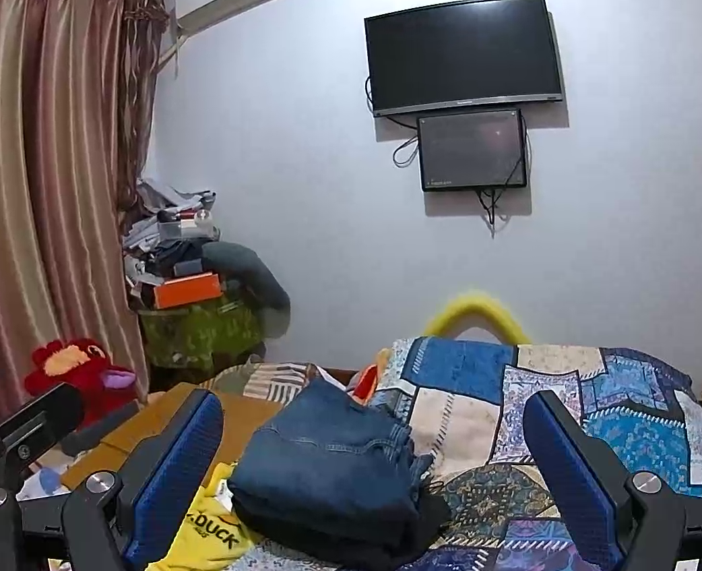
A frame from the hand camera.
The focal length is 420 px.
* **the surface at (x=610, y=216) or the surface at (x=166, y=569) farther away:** The surface at (x=610, y=216).
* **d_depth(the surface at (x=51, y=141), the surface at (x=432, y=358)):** 0.54 m.
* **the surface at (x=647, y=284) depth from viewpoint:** 1.28 m.
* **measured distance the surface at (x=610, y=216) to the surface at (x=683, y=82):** 0.63 m.
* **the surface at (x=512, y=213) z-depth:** 1.45 m.
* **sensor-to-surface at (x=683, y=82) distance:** 1.04 m.
